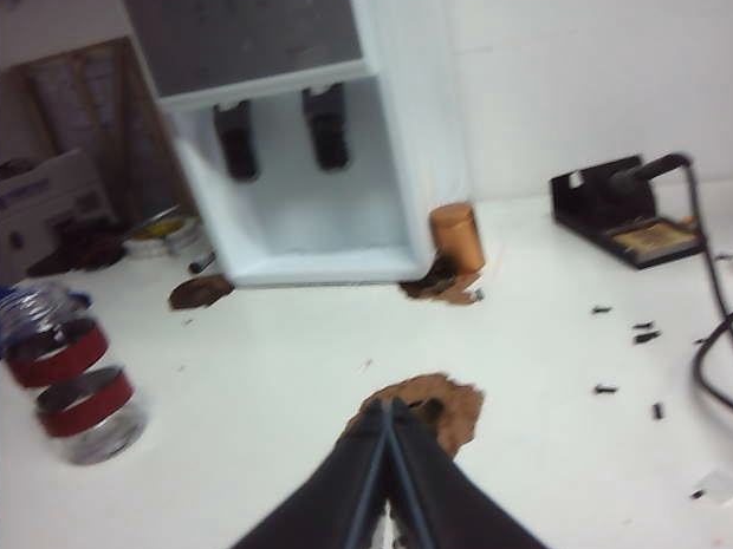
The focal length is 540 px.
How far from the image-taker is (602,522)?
26.4cm

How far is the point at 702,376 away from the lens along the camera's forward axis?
336 millimetres

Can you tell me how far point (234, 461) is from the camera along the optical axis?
1.196ft

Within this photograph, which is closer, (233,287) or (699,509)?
(699,509)

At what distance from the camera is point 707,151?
63.0 cm

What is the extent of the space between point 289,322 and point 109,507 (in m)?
0.226

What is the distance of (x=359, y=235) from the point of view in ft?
1.989

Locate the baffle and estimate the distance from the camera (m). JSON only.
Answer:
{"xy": [326, 125], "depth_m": 0.500}

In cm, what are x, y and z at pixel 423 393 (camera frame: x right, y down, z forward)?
(4.1, 8.5, 38.5)

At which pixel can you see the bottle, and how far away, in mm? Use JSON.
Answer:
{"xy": [69, 373], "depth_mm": 367}

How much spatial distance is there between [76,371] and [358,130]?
1.058 ft

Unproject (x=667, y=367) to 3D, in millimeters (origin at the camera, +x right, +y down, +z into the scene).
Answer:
(201, 62, 357)

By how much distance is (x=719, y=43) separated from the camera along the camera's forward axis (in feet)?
1.897

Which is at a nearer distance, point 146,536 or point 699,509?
point 699,509

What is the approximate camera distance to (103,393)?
1.266 ft

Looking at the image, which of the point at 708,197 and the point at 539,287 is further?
the point at 708,197

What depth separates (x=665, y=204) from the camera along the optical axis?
0.600 meters

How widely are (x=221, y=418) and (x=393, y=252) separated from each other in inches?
10.31

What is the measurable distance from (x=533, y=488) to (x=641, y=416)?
86 millimetres

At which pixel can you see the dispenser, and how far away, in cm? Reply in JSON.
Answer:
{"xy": [289, 230], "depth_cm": 63.5}
